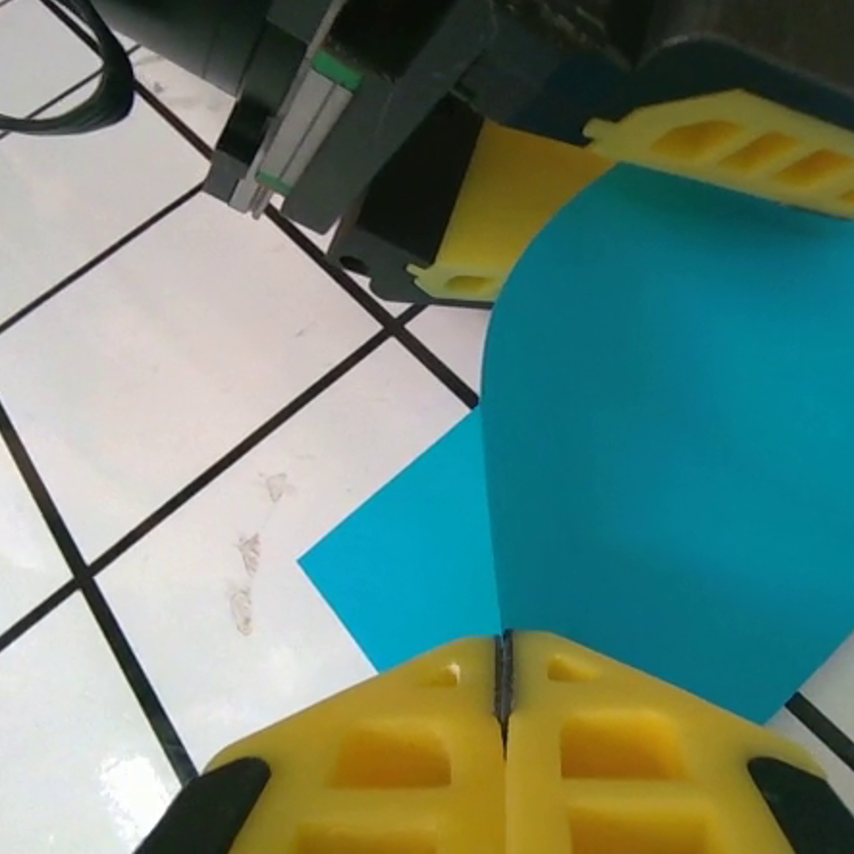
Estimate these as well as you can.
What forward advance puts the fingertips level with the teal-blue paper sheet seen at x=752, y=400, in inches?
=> 2.4 inches
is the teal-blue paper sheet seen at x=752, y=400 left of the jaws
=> No
